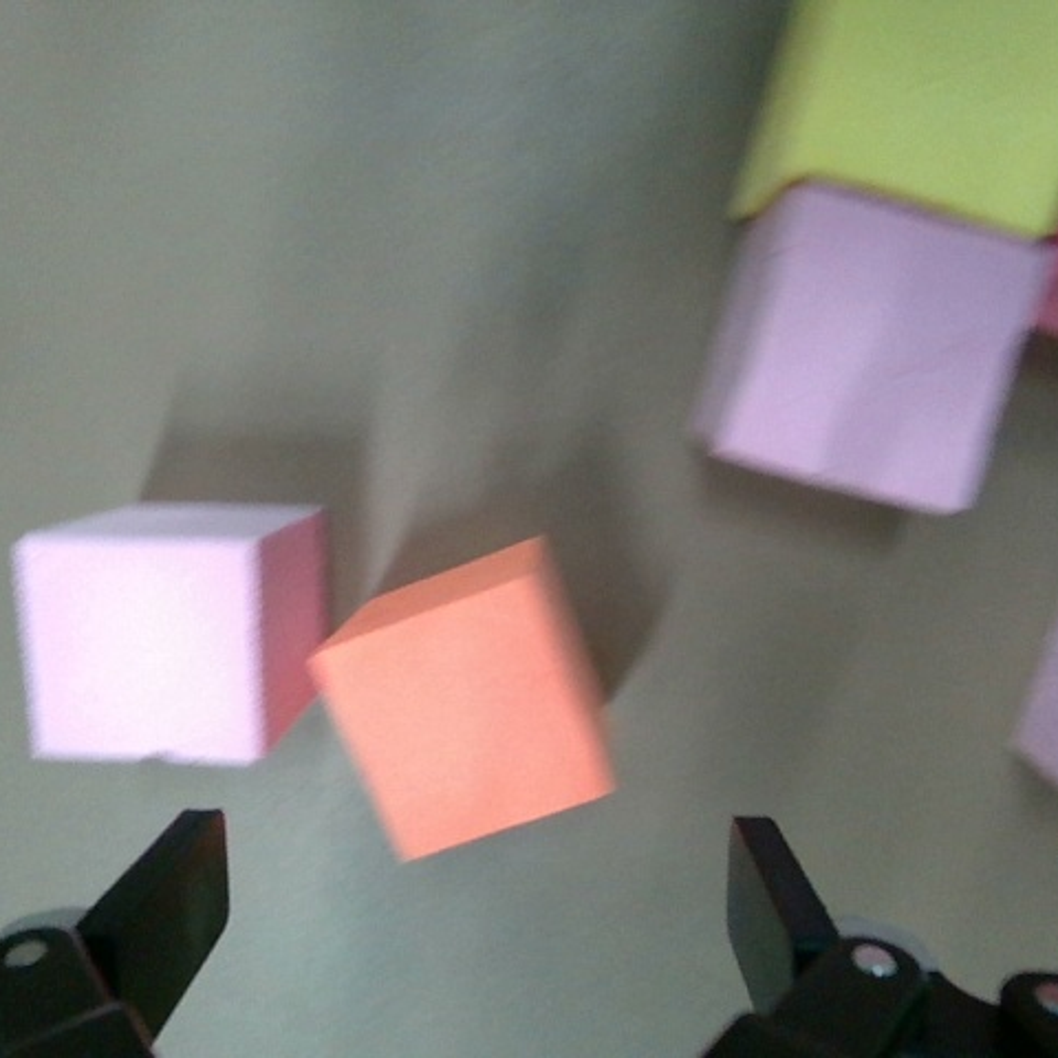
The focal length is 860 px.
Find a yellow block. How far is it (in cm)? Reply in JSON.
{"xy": [959, 109], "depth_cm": 18.9}
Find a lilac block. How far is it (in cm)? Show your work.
Position in the image: (876, 318)
Edge pixels: (832, 488), (910, 207)
Size in pixels = √((910 − 832)² + (488 − 207)²) = 292 px
Real size ≈ 6.5 cm
Distance from the camera = focal length × real size / size in pixels = 860 × 6.5 / 292 = 19.1 cm
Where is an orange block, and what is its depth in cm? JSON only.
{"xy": [461, 688], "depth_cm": 21.9}
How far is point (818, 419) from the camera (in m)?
0.201
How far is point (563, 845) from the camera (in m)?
0.289
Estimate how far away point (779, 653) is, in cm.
27.1
